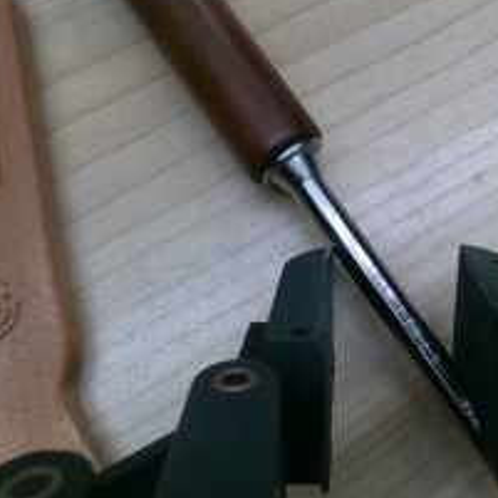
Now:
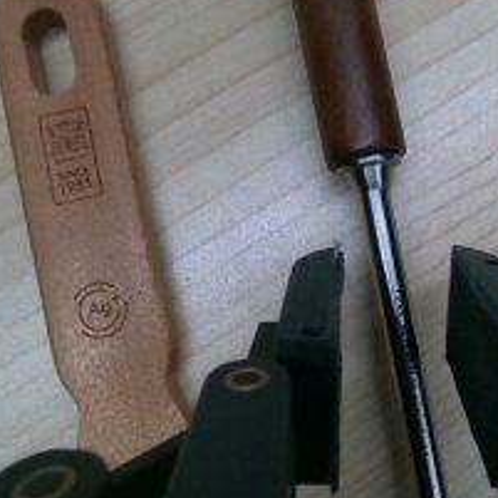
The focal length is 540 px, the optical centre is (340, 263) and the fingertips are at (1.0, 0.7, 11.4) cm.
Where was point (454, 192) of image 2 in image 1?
[378, 198]
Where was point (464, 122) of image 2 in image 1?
[387, 129]
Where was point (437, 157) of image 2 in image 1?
[358, 163]
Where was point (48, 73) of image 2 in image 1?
out of view
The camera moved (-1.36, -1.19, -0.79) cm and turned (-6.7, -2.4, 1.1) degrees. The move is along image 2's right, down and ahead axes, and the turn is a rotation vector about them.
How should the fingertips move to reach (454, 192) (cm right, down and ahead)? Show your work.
Same point in image 1: (378, 198)
Lens distortion: small
Without the rotation = (378, 198) rotated by (6.7, 2.4, -1.1) degrees = (400, 131)
Shift in y = 131 − 192 = -61 px
Pixels from centre = 131 − 263 = -132 px
Depth = (focal length × move down − pixels from centre × move ahead) / shift = (540 × (-1.19) − (-132) × (-0.79)) / (-61) = (-642.6 − 104.28) / (-61) = -746.88 / (-61) = 12.2 cm
Right of the camera = (x − centre x) × depth / focal length = (454 − 340) × 12.2 / 540 = 2.6 cm
Down from the camera = (y − centre y) × depth / focal length = (192 − 263) × 12.2 / 540 = -1.6 cm
Offset = (right, down, depth) − fingertips = (2.6, -1.6, 12.2) − (1.0, 0.7, 11.4) = (1.6, -2.3, 0.8) cm
Between the fingers? no
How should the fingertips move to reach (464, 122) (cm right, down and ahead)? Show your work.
Same point in image 1: (387, 129)
Lens distortion: small
Without the rotation = (387, 129) rotated by (6.7, 2.4, -1.1) degrees = (409, 58)
Shift in y = 58 − 122 = -64 px
Pixels from centre = 58 − 263 = -205 px
Depth = (focal length × move down − pixels from centre × move ahead) / shift = (540 × (-1.19) − (-205) × (-0.79)) / (-64) = (-642.6 − 161.95) / (-64) = -804.55 / (-64) = 12.6 cm
Right of the camera = (x − centre x) × depth / focal length = (464 − 340) × 12.6 / 540 = 2.9 cm
Down from the camera = (y − centre y) × depth / focal length = (122 − 263) × 12.6 / 540 = -3.3 cm
Offset = (right, down, depth) − fingertips = (2.9, -3.3, 12.6) − (1.0, 0.7, 11.4) = (1.9, -4.0, 1.2) cm
Between the fingers? no
